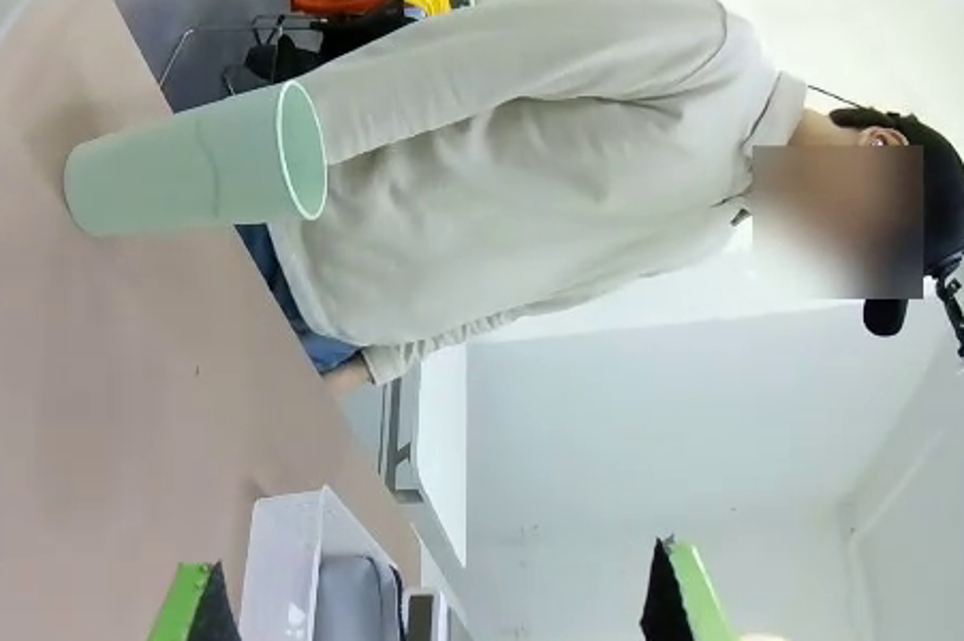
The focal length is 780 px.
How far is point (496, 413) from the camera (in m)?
3.23
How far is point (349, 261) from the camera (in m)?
0.91
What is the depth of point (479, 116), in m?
0.81
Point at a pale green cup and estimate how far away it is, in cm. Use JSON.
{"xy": [193, 165], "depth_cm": 44.2}
